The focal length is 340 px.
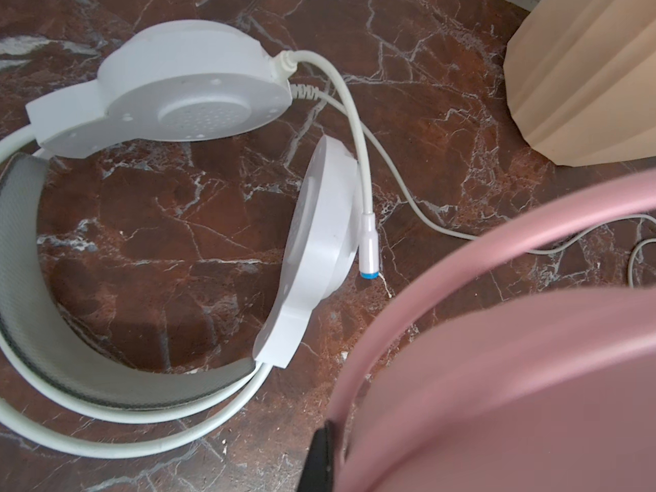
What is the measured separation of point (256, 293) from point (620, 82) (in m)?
0.294

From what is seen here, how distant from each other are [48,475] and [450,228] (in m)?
0.328

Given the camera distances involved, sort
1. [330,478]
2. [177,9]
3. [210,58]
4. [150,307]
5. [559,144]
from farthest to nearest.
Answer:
[559,144]
[177,9]
[150,307]
[210,58]
[330,478]

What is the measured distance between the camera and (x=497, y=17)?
1.143 ft

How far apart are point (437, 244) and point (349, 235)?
0.158m

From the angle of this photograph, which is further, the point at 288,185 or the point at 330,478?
the point at 288,185

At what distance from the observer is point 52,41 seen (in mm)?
228

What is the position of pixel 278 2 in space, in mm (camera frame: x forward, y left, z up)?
(277, 39, 180)

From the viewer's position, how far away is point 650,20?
8.24 inches

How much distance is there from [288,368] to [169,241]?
11.9 centimetres

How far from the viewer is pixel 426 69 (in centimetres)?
31.6

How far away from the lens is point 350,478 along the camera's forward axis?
0.225ft

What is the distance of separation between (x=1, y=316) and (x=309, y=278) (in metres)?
0.150

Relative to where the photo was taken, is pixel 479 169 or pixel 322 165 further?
pixel 479 169

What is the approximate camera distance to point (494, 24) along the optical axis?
345mm

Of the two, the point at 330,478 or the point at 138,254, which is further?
the point at 138,254

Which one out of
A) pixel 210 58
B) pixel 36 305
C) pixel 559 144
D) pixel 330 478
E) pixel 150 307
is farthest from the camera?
pixel 559 144

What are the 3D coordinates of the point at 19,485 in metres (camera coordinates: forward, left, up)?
(0.202, 0.179, -0.130)

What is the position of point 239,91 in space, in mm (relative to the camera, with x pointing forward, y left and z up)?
(182, 46, 75)

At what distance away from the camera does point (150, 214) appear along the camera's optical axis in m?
0.235

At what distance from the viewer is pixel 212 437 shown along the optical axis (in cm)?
23.5

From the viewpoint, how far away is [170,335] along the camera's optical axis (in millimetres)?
233

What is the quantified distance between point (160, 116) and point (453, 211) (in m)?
0.242
